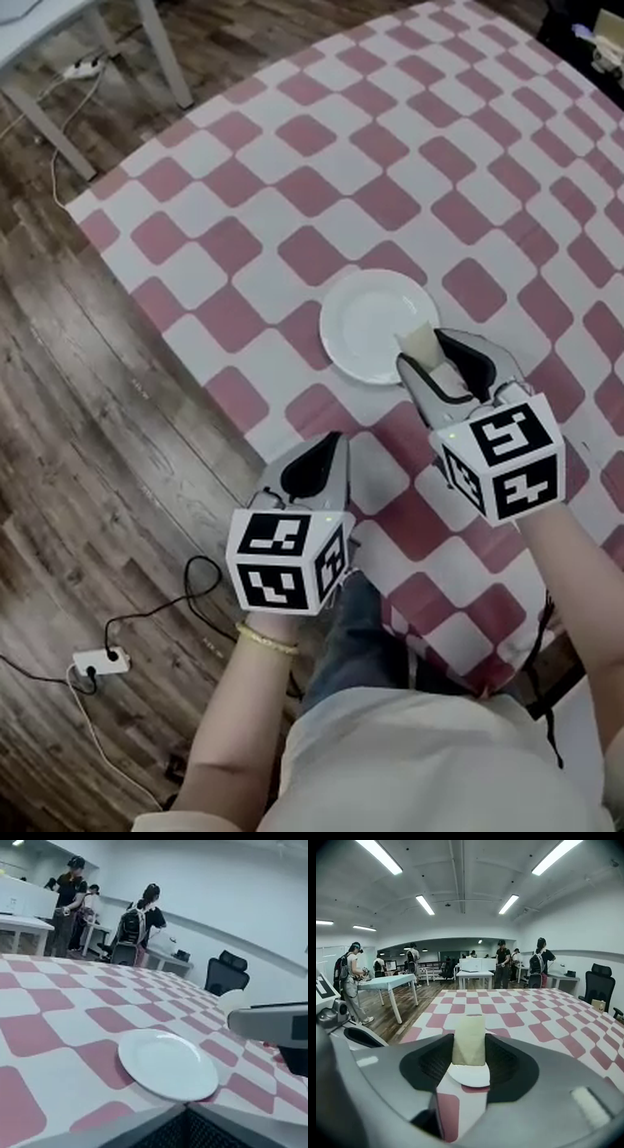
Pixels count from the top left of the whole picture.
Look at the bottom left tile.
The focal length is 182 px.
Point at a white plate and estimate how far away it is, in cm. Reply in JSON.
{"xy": [166, 1065], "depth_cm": 25.8}
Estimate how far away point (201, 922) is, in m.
2.943
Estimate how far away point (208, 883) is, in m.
2.773
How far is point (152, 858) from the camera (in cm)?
312.2
